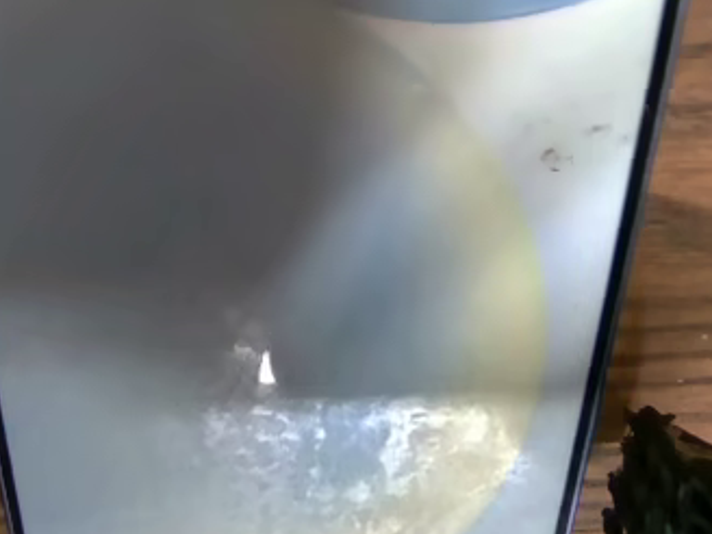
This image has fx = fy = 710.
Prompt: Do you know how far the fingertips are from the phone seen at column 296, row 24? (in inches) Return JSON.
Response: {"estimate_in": 2.3}

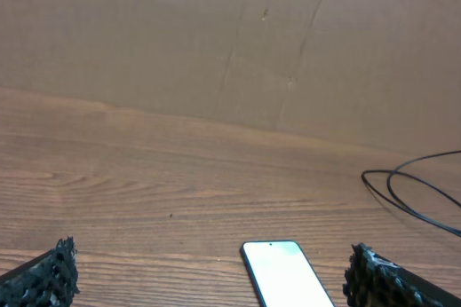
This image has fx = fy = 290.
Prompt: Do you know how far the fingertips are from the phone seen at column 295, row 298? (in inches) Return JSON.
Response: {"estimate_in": 9.0}

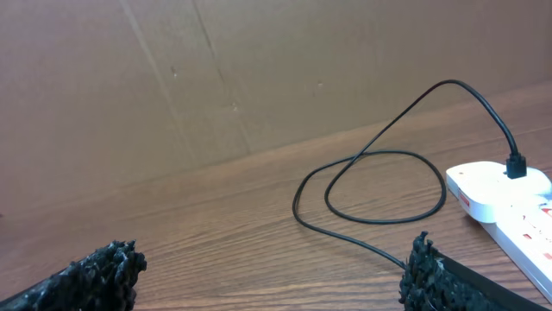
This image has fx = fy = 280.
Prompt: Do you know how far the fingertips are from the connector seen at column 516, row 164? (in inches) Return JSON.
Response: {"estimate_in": 11.0}

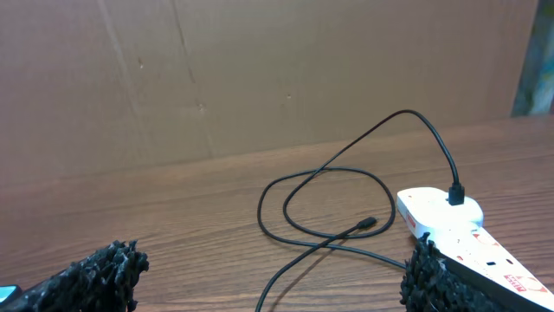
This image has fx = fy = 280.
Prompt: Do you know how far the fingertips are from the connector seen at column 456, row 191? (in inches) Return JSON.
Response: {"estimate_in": 10.3}

